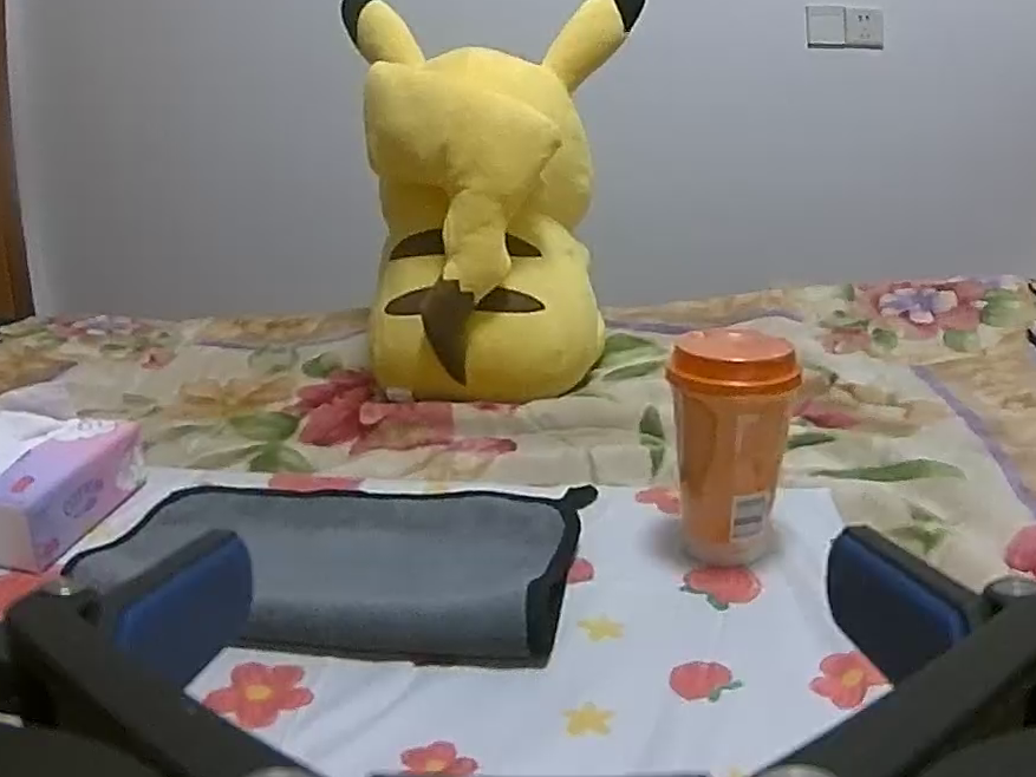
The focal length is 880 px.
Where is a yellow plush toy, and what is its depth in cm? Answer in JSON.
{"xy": [477, 139], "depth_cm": 79.6}
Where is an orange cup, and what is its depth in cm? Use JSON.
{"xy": [732, 379], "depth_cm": 49.1}
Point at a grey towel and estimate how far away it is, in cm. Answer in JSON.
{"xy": [378, 576], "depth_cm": 49.4}
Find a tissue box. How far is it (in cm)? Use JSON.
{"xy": [18, 517], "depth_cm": 49.3}
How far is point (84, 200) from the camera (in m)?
1.928
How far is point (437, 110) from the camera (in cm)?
80.2
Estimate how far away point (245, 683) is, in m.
0.412
